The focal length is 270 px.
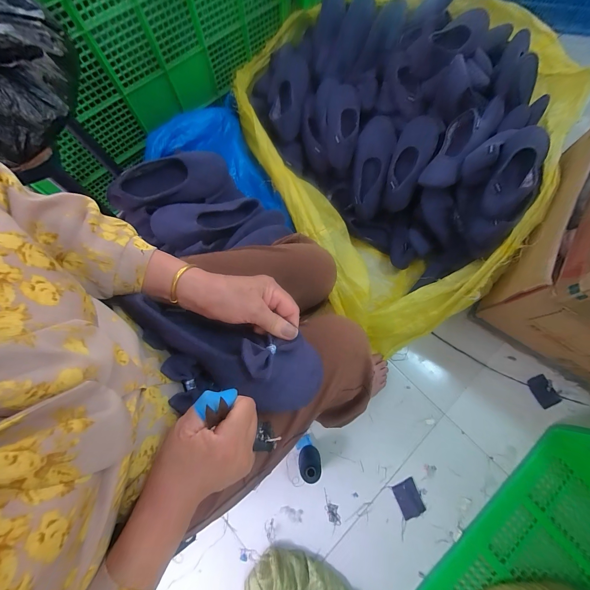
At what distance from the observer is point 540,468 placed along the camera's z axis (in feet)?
2.283

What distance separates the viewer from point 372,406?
2.549 feet

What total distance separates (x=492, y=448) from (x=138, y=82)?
4.574 ft

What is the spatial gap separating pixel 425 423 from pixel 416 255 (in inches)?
19.17

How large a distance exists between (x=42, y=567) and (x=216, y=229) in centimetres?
54.0

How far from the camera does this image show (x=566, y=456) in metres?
0.686

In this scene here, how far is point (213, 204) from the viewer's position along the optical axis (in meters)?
0.623

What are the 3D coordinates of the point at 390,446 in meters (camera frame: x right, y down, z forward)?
(0.261, 0.415, 0.731)

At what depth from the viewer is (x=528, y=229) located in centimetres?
66.1

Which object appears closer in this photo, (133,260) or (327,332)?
(133,260)

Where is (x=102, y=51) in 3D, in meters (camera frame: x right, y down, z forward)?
(-0.467, -0.591, 0.647)

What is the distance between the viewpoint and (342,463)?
71.9 cm

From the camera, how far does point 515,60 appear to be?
88.4cm

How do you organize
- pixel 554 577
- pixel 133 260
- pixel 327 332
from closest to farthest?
pixel 133 260, pixel 327 332, pixel 554 577

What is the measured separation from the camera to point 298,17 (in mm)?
890

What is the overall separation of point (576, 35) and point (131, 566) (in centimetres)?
221.8

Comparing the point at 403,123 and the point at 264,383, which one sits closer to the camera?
the point at 264,383

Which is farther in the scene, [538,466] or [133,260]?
[538,466]

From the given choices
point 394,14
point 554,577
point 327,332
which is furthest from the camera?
point 394,14

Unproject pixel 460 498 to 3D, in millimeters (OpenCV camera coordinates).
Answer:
(427, 524, 688)

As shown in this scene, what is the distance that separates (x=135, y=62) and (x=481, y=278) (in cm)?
106.1

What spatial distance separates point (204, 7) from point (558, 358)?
53.20 inches

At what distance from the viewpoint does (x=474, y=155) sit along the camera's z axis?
694 millimetres
